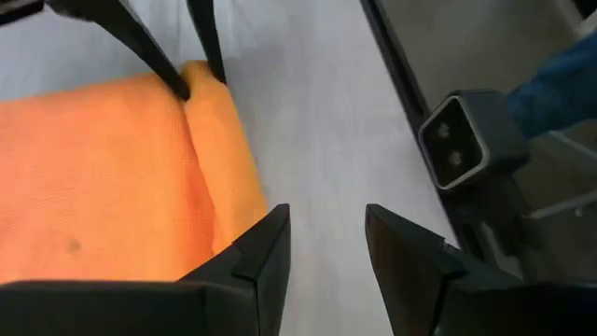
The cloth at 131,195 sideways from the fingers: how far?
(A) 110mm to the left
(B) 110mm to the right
A
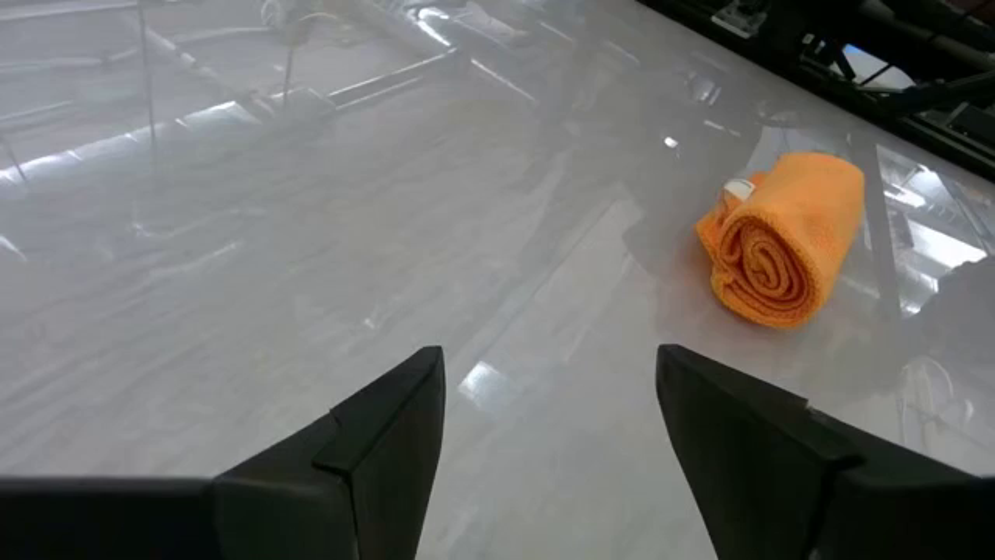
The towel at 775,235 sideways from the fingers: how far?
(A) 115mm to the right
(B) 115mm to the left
A
